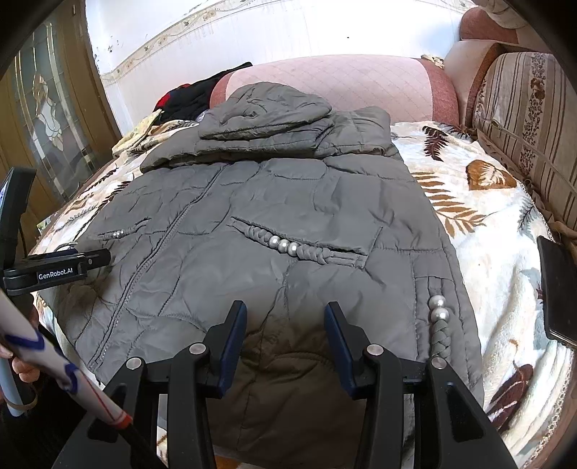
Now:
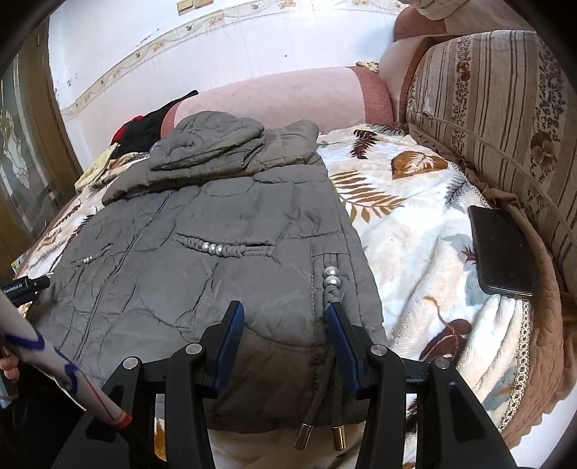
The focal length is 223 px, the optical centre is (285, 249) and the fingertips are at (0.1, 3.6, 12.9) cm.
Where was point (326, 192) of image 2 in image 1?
[421, 197]
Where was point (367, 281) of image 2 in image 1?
[471, 317]
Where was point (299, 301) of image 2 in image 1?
[404, 336]
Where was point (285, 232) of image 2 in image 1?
[377, 239]
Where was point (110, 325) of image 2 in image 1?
[141, 330]
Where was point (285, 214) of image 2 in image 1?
[374, 215]
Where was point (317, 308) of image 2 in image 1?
[421, 346]
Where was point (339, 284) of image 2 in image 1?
[448, 320]
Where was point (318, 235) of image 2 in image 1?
[418, 250]
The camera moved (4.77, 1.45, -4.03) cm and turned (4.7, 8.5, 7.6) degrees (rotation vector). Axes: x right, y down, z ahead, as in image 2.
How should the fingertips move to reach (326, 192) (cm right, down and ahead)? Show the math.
In image 1: (421, 197)
Lens distortion: too large to triangulate
Depth ≈ 24.1 cm
Right of the camera ≈ 4.7 cm
Down from the camera ≈ -6.3 cm
From the fingertips = (right, down, depth) − fingertips = (4.7, -6.3, 24.1) − (0.1, 3.6, 12.9) = (4.6, -9.9, 11.2) cm
Between the fingers? no
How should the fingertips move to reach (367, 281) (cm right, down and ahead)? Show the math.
In image 1: (471, 317)
Lens distortion: too large to triangulate
Depth ≈ 15.1 cm
Right of the camera ≈ 5.9 cm
Down from the camera ≈ 2.3 cm
From the fingertips = (right, down, depth) − fingertips = (5.9, 2.3, 15.1) − (0.1, 3.6, 12.9) = (5.8, -1.3, 2.2) cm
Between the fingers? no
